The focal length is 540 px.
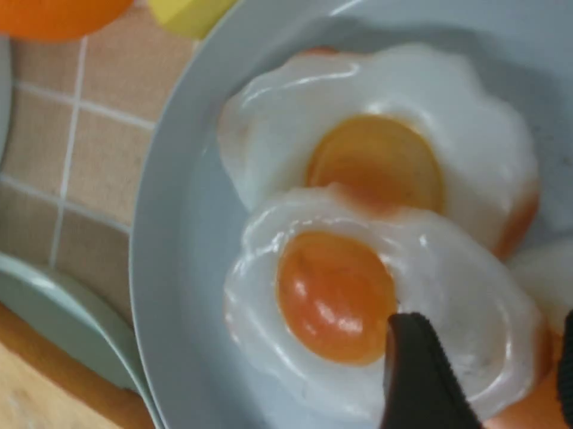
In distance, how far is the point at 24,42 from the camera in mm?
207

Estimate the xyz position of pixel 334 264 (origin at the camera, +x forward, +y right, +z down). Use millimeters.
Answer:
(129, 11, 12)

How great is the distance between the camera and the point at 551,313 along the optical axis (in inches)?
5.12

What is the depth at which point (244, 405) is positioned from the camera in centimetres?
17.4

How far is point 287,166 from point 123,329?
87 mm

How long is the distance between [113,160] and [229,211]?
0.176 feet

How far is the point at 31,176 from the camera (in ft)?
0.70

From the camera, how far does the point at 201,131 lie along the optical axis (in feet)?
0.54

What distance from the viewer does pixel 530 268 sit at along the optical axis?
132 mm

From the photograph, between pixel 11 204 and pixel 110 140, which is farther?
pixel 11 204

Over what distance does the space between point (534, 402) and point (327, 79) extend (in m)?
0.10

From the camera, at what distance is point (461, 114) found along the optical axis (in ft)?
0.43

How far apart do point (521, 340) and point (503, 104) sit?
5.5 cm

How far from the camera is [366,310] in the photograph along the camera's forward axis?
0.417ft

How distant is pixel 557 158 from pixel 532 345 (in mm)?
45

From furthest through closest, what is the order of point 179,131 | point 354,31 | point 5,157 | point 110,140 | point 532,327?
point 5,157 → point 110,140 → point 179,131 → point 354,31 → point 532,327

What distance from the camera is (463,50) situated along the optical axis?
132 millimetres

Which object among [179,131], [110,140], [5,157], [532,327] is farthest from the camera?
[5,157]

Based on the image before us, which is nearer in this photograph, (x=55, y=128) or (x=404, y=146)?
(x=404, y=146)

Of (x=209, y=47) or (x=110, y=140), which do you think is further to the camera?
(x=110, y=140)

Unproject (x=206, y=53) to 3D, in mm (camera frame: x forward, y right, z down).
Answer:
(152, -22, -45)

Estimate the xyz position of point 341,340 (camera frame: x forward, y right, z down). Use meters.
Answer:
(0.130, 0.013, 0.030)

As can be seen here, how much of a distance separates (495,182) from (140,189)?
0.10m
